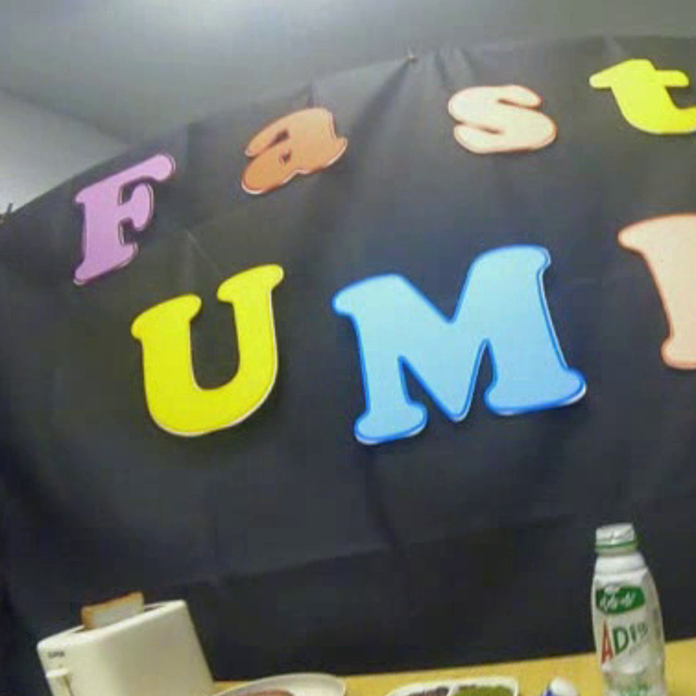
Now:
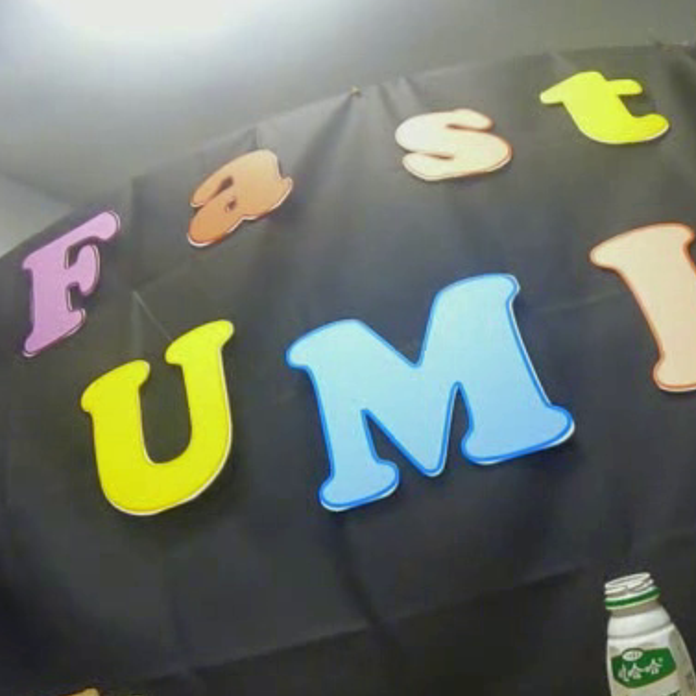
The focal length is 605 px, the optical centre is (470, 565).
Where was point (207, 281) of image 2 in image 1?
[259, 227]
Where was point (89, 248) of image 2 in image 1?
[143, 187]
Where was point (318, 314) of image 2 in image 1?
[363, 267]
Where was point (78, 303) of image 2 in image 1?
[131, 238]
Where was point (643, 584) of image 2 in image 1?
[626, 533]
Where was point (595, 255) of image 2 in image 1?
[623, 237]
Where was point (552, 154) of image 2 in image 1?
[595, 136]
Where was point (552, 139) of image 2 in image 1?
[597, 122]
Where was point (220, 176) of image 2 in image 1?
[275, 129]
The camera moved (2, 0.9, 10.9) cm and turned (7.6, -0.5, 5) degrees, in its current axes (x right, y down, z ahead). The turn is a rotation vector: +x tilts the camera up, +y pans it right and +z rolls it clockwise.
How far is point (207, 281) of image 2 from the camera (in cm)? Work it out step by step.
In image 1: (259, 227)
Lens distortion: too large to triangulate
Depth by eye ~ 80.0 cm
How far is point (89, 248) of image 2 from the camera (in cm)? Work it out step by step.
In image 1: (143, 187)
Lens distortion: too large to triangulate
Depth by eye ~ 84.0 cm
